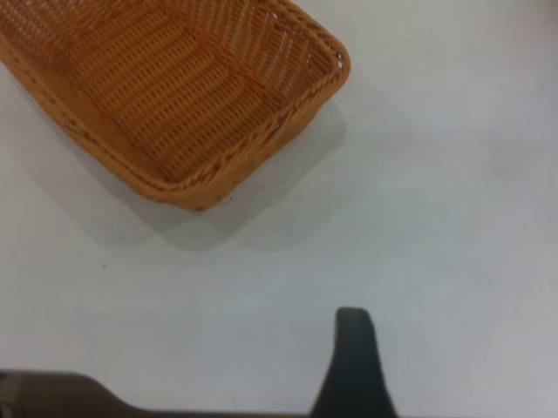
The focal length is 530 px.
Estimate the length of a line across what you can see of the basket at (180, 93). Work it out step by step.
True span ~ 20.5 cm
Edges: (40, 105), (321, 105)
Span in pixels = 321 - 40 = 281 px
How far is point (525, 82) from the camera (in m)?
0.506
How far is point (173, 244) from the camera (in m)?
0.440
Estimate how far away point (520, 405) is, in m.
0.393
